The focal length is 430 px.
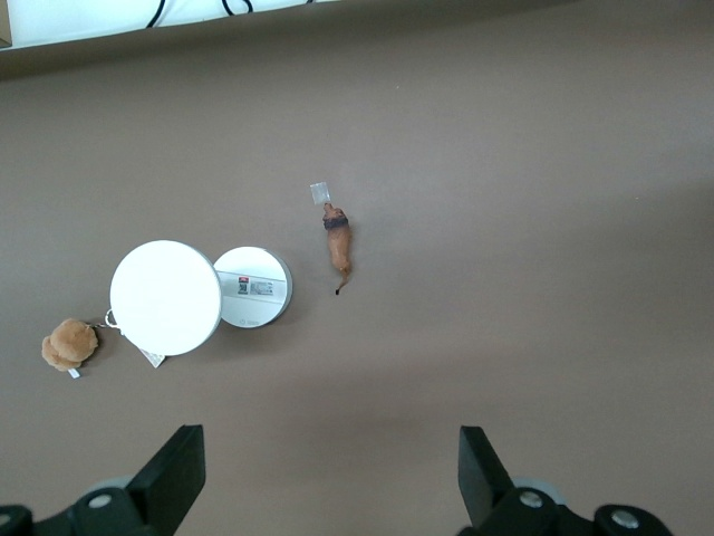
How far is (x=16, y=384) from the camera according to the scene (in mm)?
673

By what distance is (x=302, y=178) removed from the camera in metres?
0.647

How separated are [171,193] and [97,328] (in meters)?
0.239

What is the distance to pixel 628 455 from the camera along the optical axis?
0.635m

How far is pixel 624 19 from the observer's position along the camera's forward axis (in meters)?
0.622

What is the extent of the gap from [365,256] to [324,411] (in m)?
0.242

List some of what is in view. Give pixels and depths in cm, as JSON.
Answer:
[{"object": "lion", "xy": [339, 242], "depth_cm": 60.2}]

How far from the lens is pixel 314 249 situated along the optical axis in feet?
2.131

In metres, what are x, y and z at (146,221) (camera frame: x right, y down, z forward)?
(-0.327, -0.078, 0.659)

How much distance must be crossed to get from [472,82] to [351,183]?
231 mm

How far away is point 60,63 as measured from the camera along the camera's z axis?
65.9 cm

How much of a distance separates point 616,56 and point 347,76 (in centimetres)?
39.3

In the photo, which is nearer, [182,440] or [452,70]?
[182,440]

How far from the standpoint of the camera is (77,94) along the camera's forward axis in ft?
2.162

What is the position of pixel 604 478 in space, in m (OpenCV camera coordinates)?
(0.362, 0.305, 0.636)

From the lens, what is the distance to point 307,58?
0.643m

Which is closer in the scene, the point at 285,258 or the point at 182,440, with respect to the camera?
the point at 182,440

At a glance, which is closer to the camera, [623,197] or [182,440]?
[182,440]
